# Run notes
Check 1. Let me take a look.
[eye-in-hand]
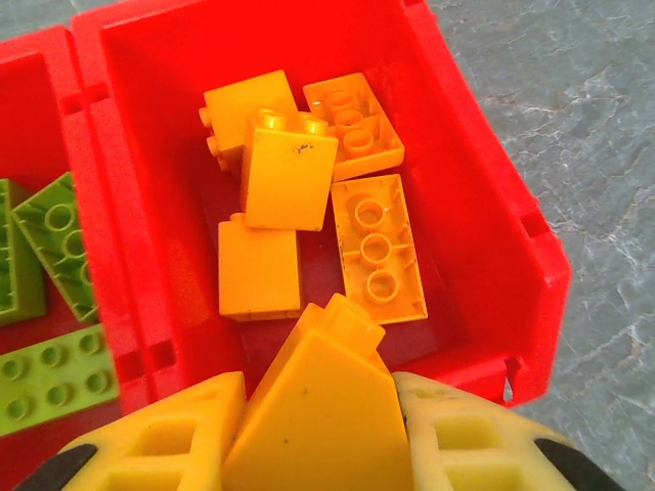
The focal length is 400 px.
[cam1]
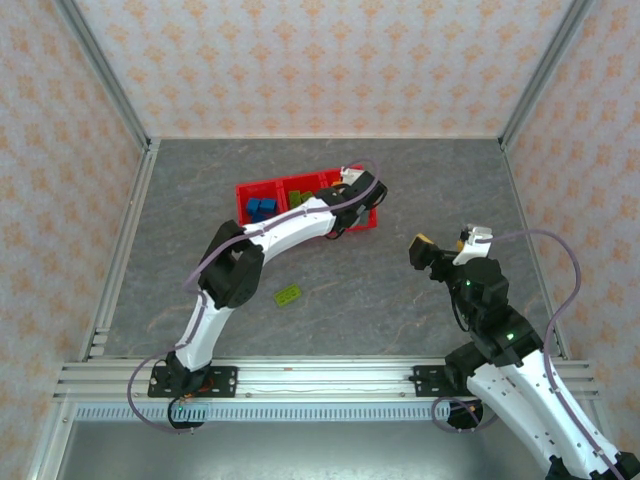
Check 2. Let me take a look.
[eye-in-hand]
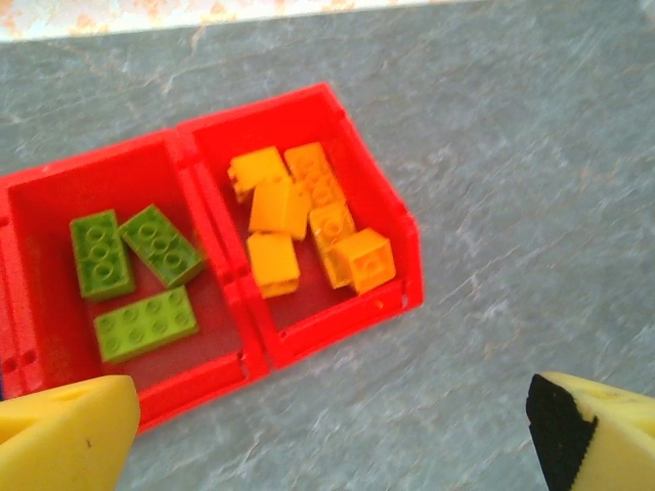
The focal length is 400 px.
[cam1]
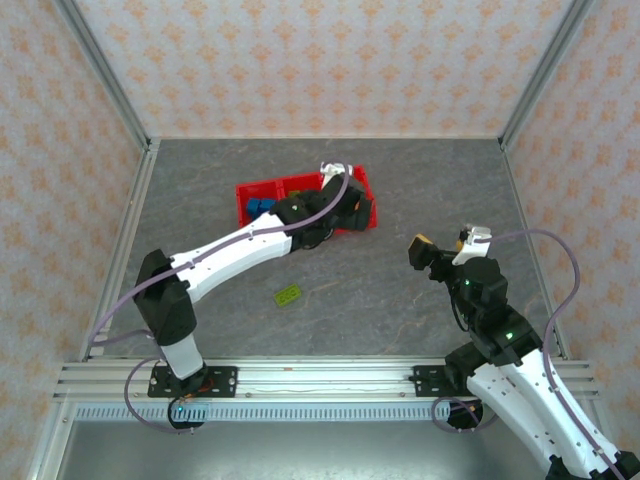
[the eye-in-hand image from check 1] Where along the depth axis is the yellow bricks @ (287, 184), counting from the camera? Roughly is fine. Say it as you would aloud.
Sixteen centimetres
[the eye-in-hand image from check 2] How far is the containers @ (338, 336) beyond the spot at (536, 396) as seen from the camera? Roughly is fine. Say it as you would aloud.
Nineteen centimetres
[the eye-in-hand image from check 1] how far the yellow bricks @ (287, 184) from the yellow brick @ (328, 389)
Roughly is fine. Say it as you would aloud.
Ten centimetres
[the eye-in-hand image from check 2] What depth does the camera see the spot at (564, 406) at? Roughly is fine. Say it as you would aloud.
Eight centimetres
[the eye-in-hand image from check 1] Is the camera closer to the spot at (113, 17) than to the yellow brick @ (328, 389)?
No
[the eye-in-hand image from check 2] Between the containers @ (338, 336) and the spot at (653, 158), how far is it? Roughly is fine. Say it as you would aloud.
Thirty-nine centimetres
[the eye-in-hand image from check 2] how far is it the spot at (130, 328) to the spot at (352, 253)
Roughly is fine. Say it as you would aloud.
Sixteen centimetres
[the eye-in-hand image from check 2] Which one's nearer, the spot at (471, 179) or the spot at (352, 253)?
The spot at (352, 253)
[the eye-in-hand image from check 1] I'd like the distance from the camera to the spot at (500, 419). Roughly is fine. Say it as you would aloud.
Seven centimetres
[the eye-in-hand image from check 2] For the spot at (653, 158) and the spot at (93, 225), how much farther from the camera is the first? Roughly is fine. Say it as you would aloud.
Eleven centimetres
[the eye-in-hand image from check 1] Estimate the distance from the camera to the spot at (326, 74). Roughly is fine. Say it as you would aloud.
Nineteen centimetres
